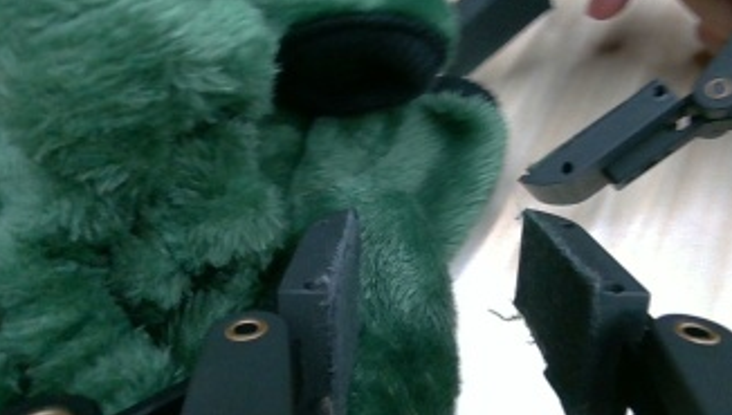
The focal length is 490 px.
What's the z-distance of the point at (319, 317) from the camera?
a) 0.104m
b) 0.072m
b) 0.072m
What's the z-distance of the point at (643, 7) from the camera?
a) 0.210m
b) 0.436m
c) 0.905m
a) 0.210m
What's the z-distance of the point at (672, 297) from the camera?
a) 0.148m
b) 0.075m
a) 0.148m
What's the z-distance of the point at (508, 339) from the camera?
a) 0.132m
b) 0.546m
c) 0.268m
a) 0.132m
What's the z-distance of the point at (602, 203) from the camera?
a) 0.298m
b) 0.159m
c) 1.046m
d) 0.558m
b) 0.159m
